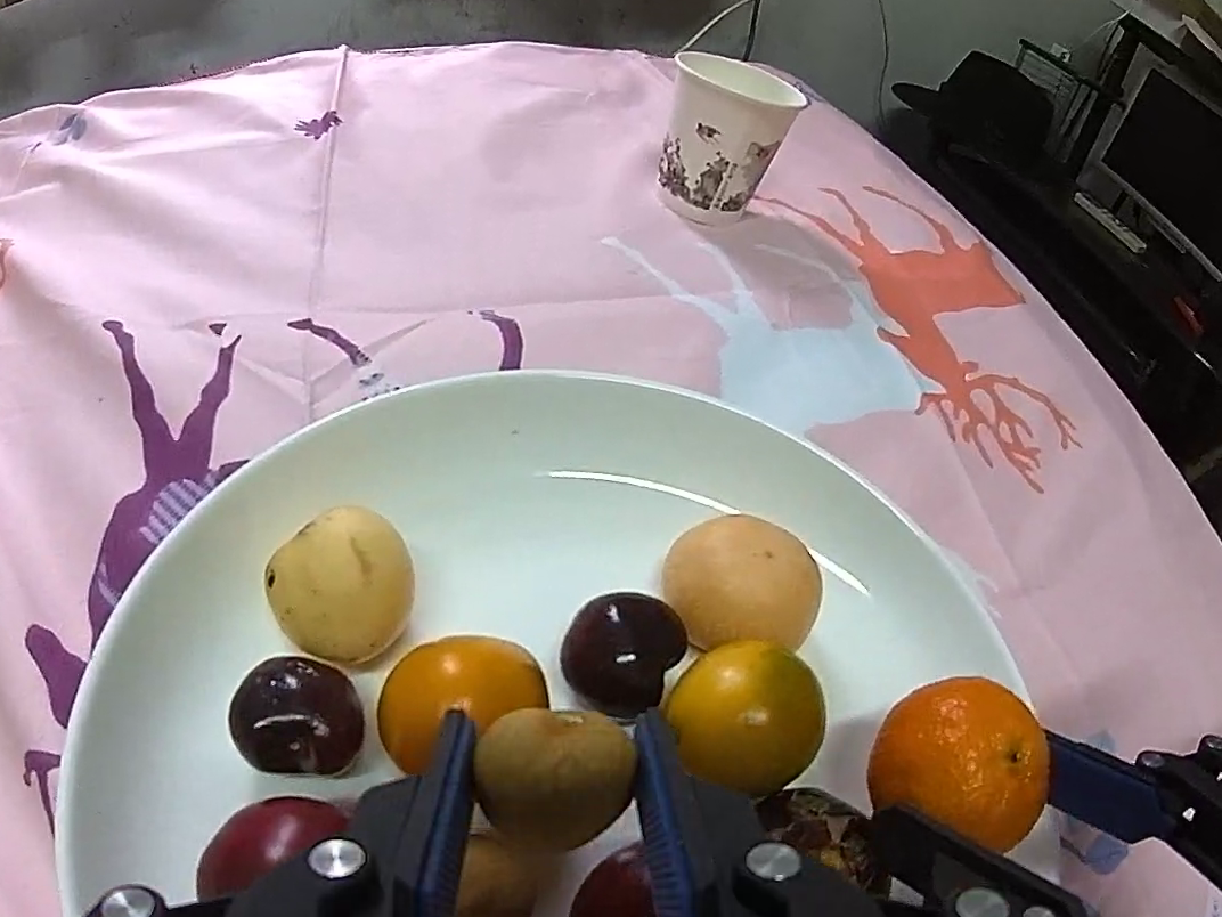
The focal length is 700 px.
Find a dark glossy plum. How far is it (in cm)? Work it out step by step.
Location: (618, 651)
Endpoints: (570, 624), (665, 673)
Size in pixels = √((665 - 570)² + (673 - 624)²) = 107 px
Real size ≈ 2.7 cm
Distance = focal length × real size / size in pixels = 700 × 2.7 / 107 = 17.7 cm
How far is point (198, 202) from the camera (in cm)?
31.3
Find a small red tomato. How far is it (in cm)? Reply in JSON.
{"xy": [269, 832], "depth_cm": 12.2}
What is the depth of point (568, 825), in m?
0.111
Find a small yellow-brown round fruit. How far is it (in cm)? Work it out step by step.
Location: (738, 574)
Endpoints: (662, 583), (821, 581)
Size in pixels = √((821 - 662)² + (583 - 581)²) = 159 px
Real size ≈ 4.5 cm
Distance = focal length × real size / size in pixels = 700 × 4.5 / 159 = 19.8 cm
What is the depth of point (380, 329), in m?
0.266
